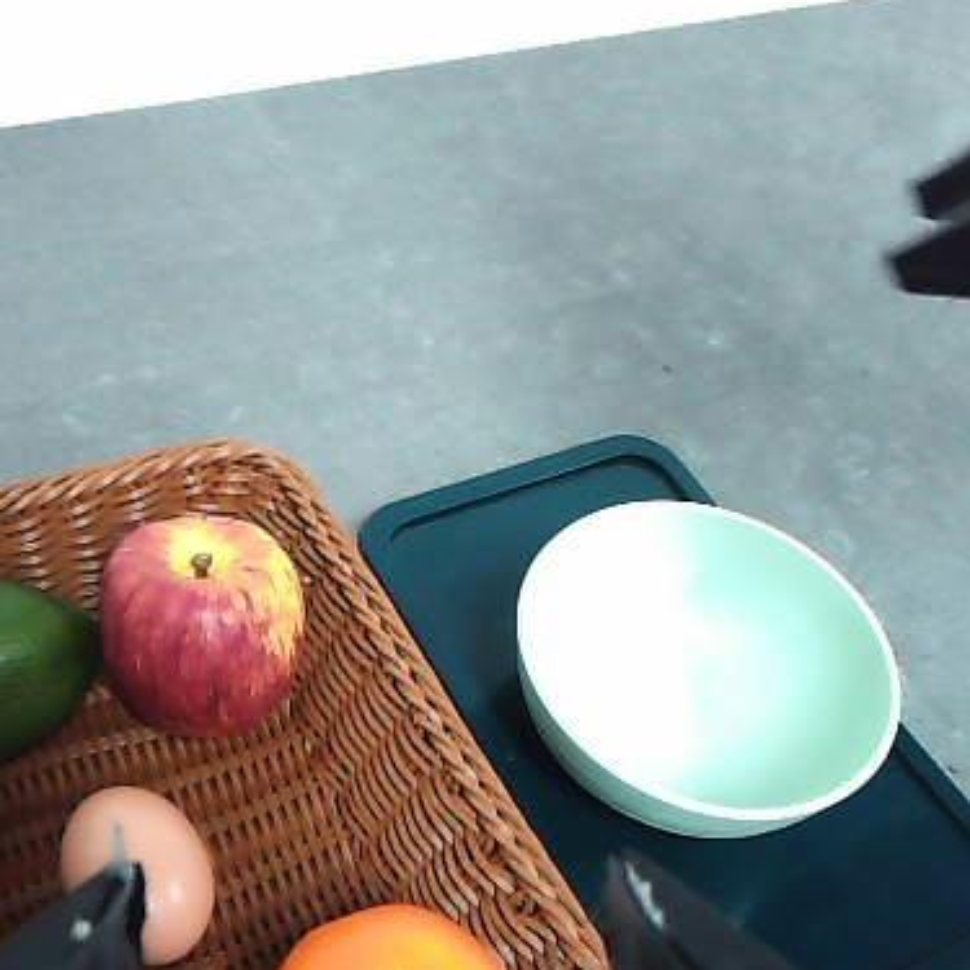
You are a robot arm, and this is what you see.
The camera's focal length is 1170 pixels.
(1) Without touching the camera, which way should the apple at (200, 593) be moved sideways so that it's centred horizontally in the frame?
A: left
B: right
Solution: B
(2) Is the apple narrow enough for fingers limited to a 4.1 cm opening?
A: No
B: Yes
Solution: A
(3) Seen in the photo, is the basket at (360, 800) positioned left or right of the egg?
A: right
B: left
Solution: A
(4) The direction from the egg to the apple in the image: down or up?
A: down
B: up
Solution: B
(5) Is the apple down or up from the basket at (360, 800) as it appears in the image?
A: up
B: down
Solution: A
